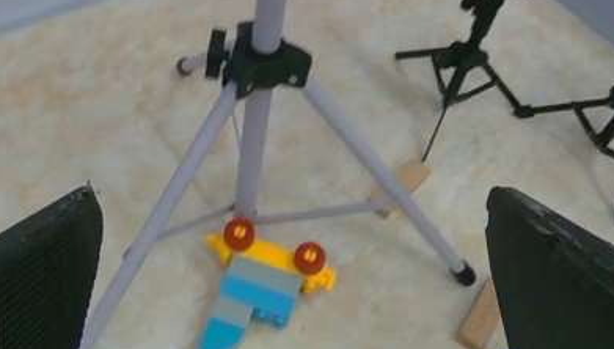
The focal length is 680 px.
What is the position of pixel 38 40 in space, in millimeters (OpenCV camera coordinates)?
(-311, -155, 767)

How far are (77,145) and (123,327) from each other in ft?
0.671

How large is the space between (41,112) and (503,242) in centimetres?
65.9

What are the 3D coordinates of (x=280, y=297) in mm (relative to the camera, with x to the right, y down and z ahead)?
(-23, 103, 586)

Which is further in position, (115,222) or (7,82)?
(7,82)

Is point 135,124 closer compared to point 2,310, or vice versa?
point 2,310

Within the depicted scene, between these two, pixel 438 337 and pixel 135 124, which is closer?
pixel 438 337

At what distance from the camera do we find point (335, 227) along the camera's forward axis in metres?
0.682

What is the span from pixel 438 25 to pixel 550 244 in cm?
80.0

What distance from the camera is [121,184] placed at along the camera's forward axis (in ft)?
2.208

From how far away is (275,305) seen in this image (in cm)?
58.3

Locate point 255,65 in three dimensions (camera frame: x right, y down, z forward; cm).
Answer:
(-3.4, -7.2, 43.9)

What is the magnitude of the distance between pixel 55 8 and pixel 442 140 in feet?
1.602

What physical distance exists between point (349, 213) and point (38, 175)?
1.017 feet

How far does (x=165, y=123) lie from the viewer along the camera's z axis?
2.380 ft

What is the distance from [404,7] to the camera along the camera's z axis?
0.890 meters

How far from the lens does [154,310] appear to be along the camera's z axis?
0.607m

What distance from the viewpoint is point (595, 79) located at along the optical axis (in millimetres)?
862

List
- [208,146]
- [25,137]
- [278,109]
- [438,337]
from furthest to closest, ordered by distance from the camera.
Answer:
[278,109]
[25,137]
[438,337]
[208,146]

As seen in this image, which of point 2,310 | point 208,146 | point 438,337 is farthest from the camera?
point 438,337

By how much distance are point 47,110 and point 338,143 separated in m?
0.313

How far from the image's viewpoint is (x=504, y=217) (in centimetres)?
13.7

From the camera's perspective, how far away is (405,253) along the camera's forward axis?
2.217ft
